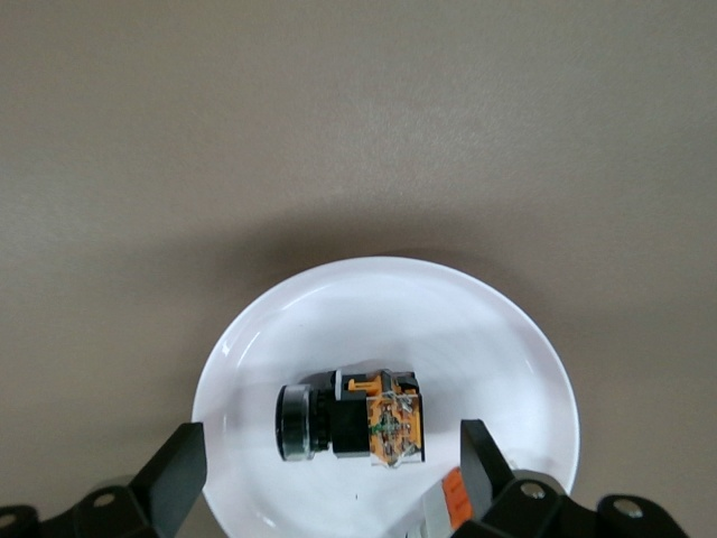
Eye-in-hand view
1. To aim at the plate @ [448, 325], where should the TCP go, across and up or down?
right by 2.1 in, up by 1.1 in
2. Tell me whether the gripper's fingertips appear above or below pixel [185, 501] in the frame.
above
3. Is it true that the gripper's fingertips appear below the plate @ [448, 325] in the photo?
yes
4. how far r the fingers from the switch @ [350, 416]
1.3 in
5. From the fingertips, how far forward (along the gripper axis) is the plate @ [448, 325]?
2.0 in
